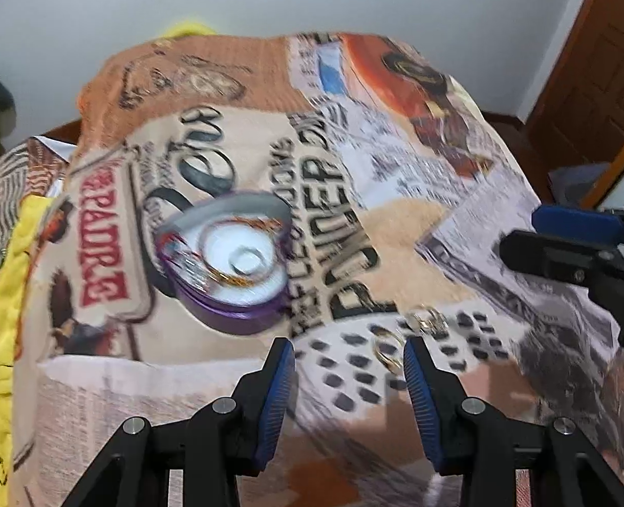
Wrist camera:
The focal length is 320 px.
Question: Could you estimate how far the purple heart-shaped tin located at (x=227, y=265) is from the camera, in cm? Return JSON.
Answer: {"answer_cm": 20.0}

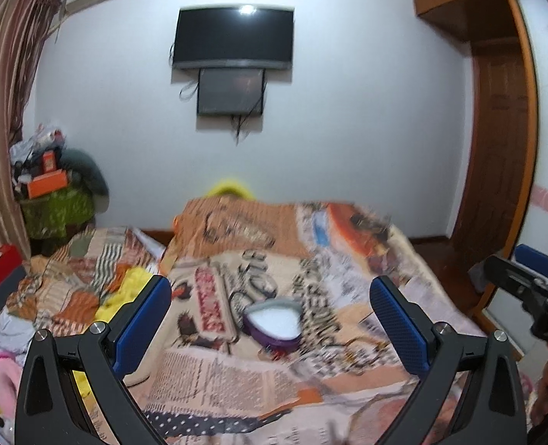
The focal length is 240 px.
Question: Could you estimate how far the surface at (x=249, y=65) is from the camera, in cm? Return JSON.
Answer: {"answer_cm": 117.5}

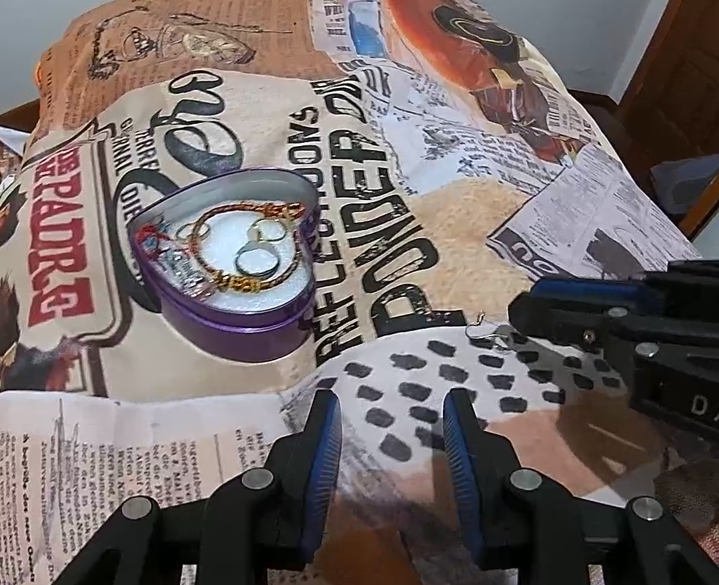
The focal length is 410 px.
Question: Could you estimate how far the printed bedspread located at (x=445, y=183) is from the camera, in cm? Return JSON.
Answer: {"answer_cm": 25.3}

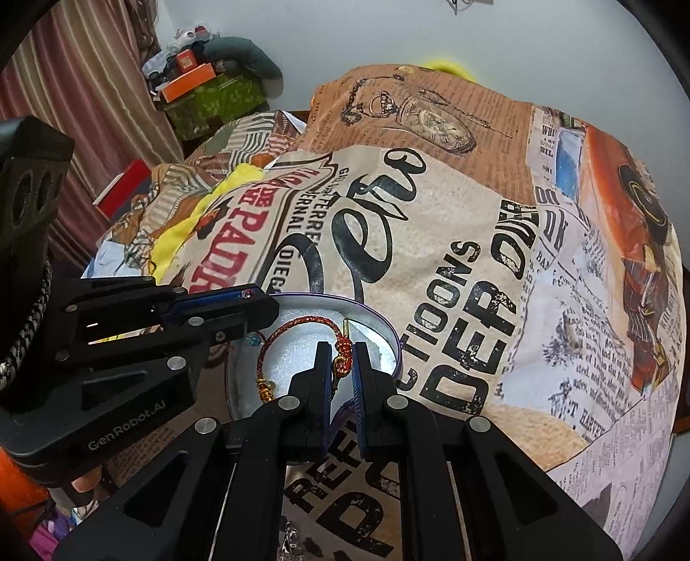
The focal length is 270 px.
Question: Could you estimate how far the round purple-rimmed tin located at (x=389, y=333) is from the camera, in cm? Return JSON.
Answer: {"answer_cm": 14.4}

